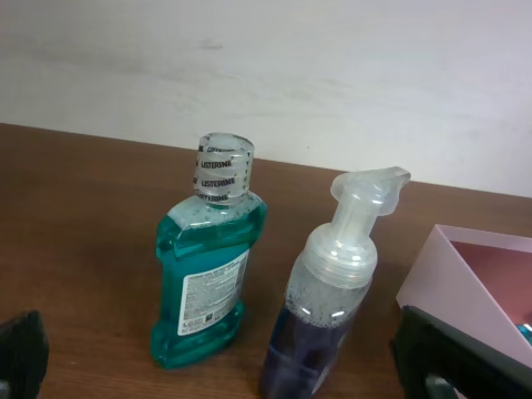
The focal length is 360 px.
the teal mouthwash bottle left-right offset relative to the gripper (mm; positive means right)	-8
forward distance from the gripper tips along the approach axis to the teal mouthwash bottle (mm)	105
